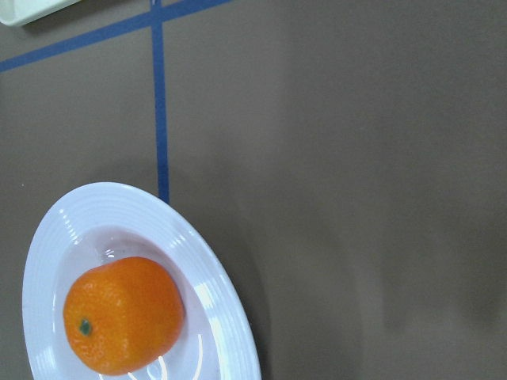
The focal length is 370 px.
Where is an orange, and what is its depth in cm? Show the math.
Position in the image: (123, 313)
Opposite edges: (67, 335), (179, 297)
Size in the image = sqrt((179 - 67)**2 + (335 - 297)**2) = 118 px
True size ~ 7.1 cm
Depth = focal length * true size / size in the image = 370 * 7.1 / 118 = 22.3 cm
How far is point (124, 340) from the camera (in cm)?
20.8
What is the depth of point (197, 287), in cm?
20.7
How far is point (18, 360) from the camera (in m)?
0.380
